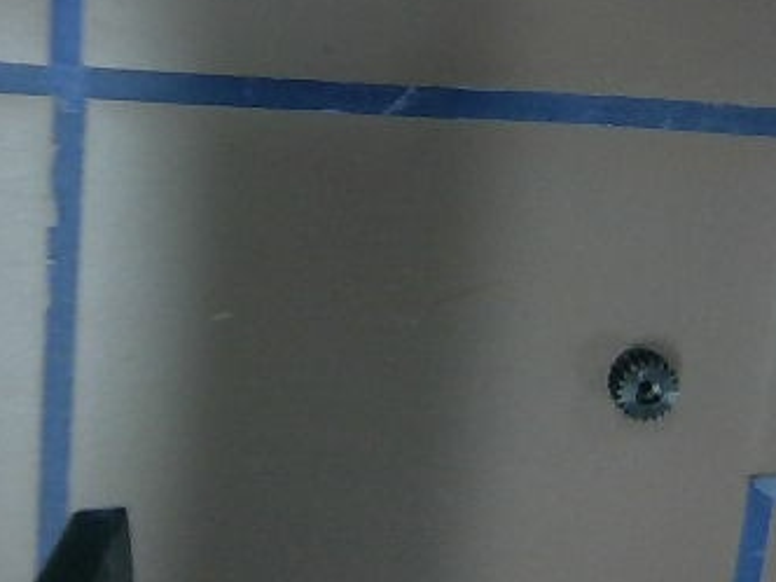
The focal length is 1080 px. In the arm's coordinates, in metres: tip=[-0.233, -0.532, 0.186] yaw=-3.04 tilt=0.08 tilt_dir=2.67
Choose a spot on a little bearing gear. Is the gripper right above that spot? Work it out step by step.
Little bearing gear: pixel (641, 377)
Spot straight below the gripper: (372, 221)
Offset right in the image ≈ 0.089 m
Offset up in the image ≈ -0.055 m
Image right, in the arm's axes = (cos(yaw), sin(yaw)) = (cos(-3.04), sin(-3.04)) = (-0.995, -0.101)
Image up, in the arm's axes = (-sin(yaw), cos(yaw)) = (0.101, -0.995)
Move = offset right × image right + offset up × image up = 0.089 × (-0.995, -0.101) + (-0.055) × (0.101, -0.995) = (-0.094, 0.046) m
New position = tip + move = (-0.233, -0.532) + (-0.094, 0.046) = (-0.327, -0.486) m
Length of the move = √((-0.094)² + 0.046²) = 0.105 m
Lined up (within 0.02 m)? 0.105 ≥ 0.02, so no
